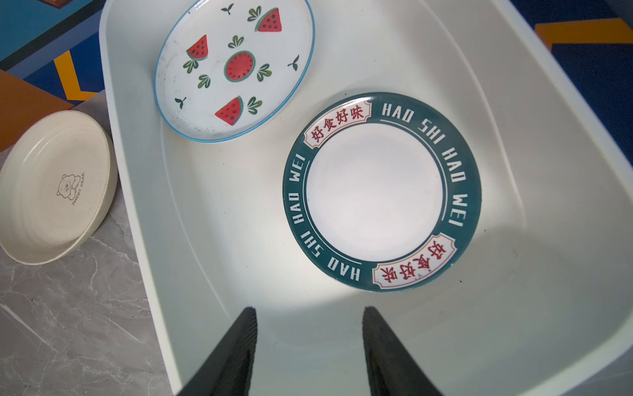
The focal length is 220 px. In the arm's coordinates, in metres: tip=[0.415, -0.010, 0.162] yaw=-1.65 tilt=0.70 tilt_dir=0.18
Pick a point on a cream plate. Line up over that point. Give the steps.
Cream plate: at (58, 174)
Going straight down, the gripper lands at: (332, 276)
Error right in the image ~ -0.408 m
Error up in the image ~ 0.122 m
Image right, in the arm's axes = (cos(yaw), sin(yaw)) = (cos(-1.65), sin(-1.65)) = (-0.079, -0.997)
Image up, in the arm's axes = (-sin(yaw), cos(yaw)) = (0.997, -0.079)
Move = error right * image right + error up * image up = -0.408 * (-0.079, -0.997) + 0.122 * (0.997, -0.079) = (0.154, 0.397) m
Goal = tip + move = (0.415, -0.010) + (0.154, 0.397) = (0.569, 0.387) m
Distance to move = sqrt(0.154**2 + 0.397**2) = 0.426 m
Lined up before moving (within 0.02 m)? 0.426 >= 0.02, so no
